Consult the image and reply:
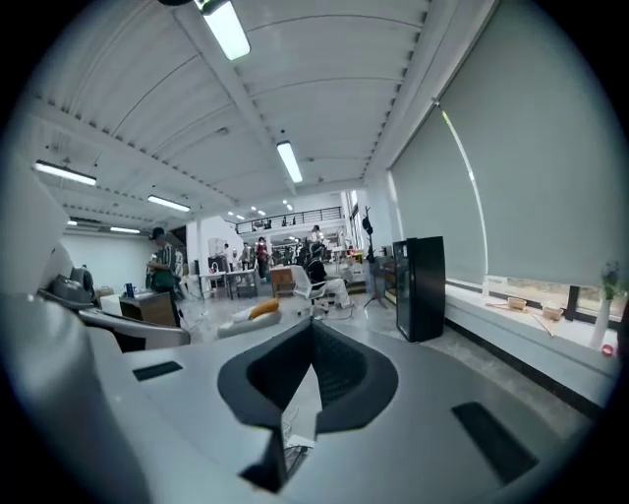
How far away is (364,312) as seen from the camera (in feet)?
7.221

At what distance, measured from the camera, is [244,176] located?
286.2cm

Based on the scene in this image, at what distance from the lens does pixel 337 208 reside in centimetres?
481.1

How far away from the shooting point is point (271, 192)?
388.0 centimetres

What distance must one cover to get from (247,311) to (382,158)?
3403mm

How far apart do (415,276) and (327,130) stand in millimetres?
2328

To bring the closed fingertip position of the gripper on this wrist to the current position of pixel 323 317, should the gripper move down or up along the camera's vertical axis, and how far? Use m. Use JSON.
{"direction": "down", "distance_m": 1.015}

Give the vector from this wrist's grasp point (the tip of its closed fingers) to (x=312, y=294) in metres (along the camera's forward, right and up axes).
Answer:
(2.191, -0.044, -0.670)

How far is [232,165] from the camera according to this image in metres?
2.405

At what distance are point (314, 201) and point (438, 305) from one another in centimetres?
442.1

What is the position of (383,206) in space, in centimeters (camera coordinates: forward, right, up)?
(287.7, 142.5, 89.2)

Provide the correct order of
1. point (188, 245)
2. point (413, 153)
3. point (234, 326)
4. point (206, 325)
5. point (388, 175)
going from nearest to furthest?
point (234, 326)
point (413, 153)
point (206, 325)
point (388, 175)
point (188, 245)

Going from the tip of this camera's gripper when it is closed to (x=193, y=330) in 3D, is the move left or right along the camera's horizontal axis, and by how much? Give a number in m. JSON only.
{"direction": "left", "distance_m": 2.019}

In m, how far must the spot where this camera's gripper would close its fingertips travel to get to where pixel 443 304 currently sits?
1.725

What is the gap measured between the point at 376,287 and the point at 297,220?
3.368 m

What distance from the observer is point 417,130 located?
1.500 m

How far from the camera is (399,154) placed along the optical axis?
211.3 cm

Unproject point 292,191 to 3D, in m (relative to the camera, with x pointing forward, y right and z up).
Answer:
(3.574, -0.574, 1.446)

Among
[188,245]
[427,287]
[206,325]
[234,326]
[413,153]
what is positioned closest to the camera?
[427,287]

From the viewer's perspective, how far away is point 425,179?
1.694m

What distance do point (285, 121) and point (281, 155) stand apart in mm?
478

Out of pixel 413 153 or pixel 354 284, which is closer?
pixel 413 153

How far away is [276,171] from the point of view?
2933mm

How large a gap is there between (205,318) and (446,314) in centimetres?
387.6

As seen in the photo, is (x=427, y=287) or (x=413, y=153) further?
(x=413, y=153)

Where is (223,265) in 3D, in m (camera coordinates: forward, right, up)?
(4.252, -2.889, -0.510)
